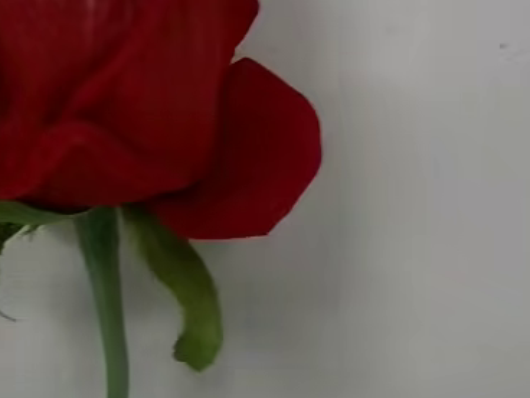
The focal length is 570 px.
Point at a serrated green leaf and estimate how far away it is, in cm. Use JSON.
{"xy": [200, 339], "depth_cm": 9.2}
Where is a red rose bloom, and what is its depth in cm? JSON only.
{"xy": [58, 9], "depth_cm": 6.8}
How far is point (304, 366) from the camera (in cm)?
12.8
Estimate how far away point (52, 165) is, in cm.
6.8
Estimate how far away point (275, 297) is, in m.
0.13
